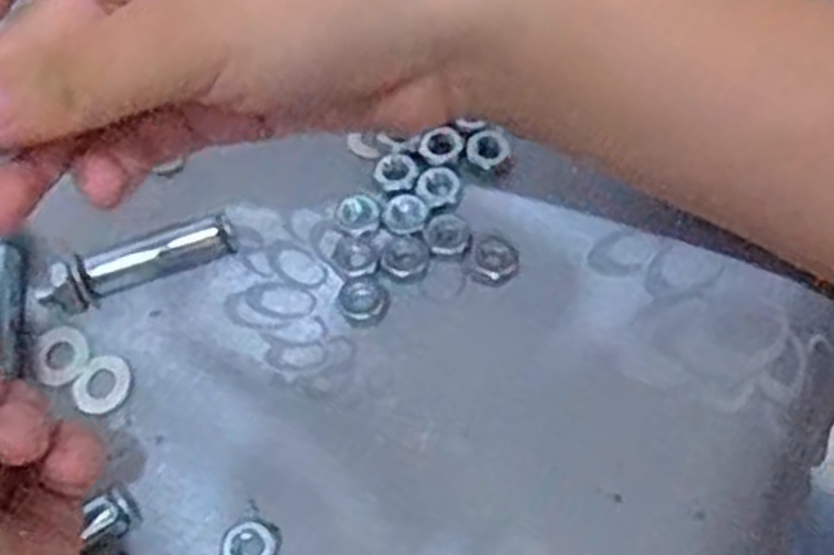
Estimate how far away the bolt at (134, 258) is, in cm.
27.8
